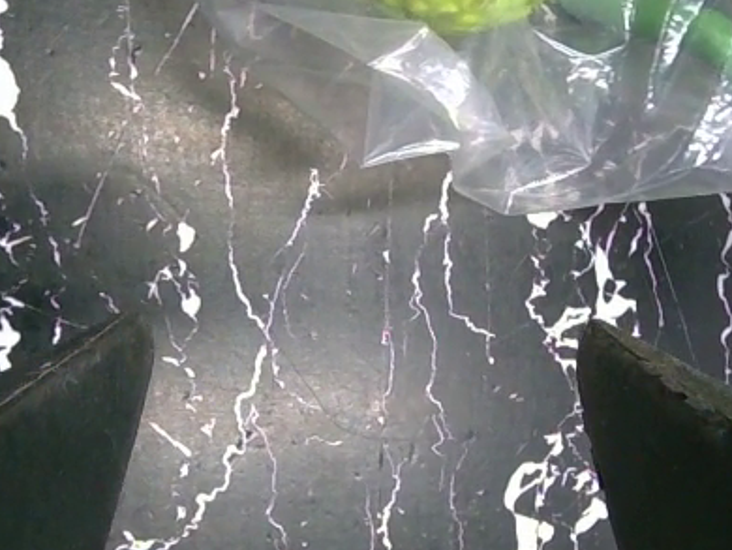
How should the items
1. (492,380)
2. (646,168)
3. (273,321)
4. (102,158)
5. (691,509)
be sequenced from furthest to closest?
(492,380)
(273,321)
(102,158)
(646,168)
(691,509)

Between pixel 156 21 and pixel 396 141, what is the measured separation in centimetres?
10.3

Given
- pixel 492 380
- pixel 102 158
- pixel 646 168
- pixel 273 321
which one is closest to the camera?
pixel 646 168

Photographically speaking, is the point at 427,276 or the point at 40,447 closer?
the point at 40,447

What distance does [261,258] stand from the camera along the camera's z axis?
24.4 centimetres

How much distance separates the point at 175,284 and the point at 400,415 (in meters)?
0.093

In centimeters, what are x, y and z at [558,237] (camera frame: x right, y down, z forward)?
(7.4, -1.5, 28.2)

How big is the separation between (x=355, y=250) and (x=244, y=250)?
0.126 feet

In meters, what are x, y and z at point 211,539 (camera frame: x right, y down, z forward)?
(-0.052, 0.089, 0.250)

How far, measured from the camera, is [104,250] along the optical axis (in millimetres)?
227

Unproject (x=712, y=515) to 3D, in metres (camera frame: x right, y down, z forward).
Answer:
(0.042, 0.029, 0.091)

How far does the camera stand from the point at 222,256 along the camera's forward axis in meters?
0.239

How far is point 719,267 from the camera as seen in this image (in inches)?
12.24

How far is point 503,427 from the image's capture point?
11.17 inches

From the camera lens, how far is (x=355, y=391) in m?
0.261

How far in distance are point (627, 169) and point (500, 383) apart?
11.9 cm

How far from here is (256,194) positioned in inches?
9.45

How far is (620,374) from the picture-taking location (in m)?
0.122

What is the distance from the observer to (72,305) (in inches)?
8.88

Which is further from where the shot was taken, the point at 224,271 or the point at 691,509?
the point at 224,271

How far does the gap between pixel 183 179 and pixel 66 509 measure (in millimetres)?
138

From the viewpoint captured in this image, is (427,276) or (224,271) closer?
(224,271)

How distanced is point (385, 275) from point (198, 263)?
0.214 ft
